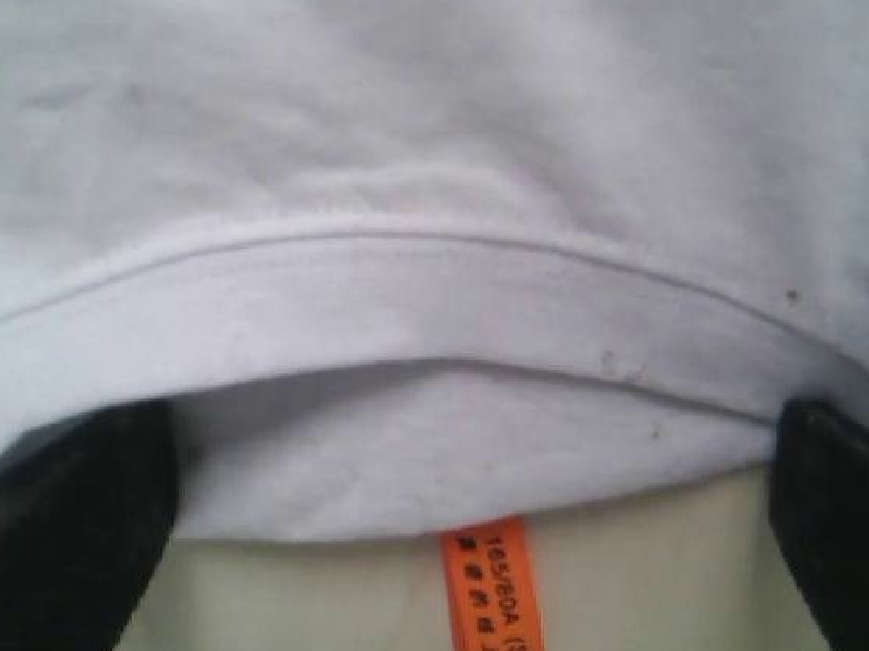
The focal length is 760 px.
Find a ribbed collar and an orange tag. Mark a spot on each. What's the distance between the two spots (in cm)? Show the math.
Ribbed collar: pixel (445, 305), depth ≈ 9.9 cm
Orange tag: pixel (493, 598), depth ≈ 11.9 cm
Offset across the image ≈ 4.7 cm
Depth offset = 11.9 - 9.9 = 2.0 cm
Distance = sqrt(offset across the image^2 + depth offset^2) = sqrt(4.7^2 + 2.0^2) = 5.1 cm
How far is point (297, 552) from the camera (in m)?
0.123
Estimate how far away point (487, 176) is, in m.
0.103
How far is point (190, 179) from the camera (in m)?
0.100
